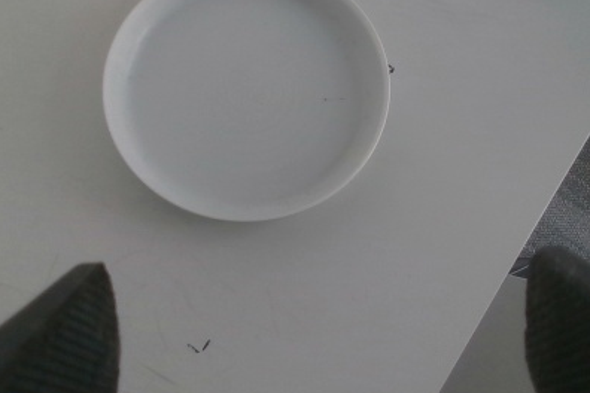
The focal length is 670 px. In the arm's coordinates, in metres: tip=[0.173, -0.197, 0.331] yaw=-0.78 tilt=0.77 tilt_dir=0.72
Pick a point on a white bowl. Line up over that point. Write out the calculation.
White bowl: pixel (248, 90)
Spot straight below the gripper: (287, 390)
Offset right in the picture ~ -0.023 m
Offset up in the picture ~ 0.180 m
Picture right, in the arm's axes = (cos(yaw), sin(yaw)) = (cos(-0.78), sin(-0.78)) = (0.711, -0.703)
Picture up, in the arm's axes = (-sin(yaw), cos(yaw)) = (0.703, 0.711)
Move = offset right * picture right + offset up * picture up = -0.023 * (0.711, -0.703) + 0.180 * (0.703, 0.711) = (0.110, 0.144) m
New position = tip + move = (0.173, -0.197) + (0.110, 0.144) = (0.283, -0.053) m
Length of the move = sqrt(0.110**2 + 0.144**2) = 0.181 m
Lined up already (within 0.02 m)? 0.181 >= 0.02, so no
